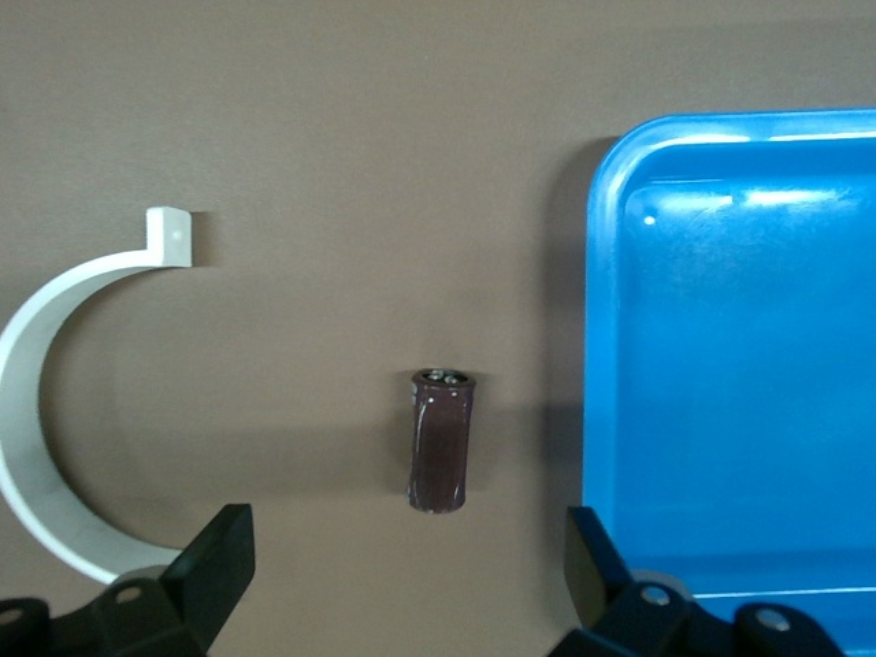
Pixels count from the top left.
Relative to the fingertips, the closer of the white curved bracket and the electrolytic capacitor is the electrolytic capacitor.
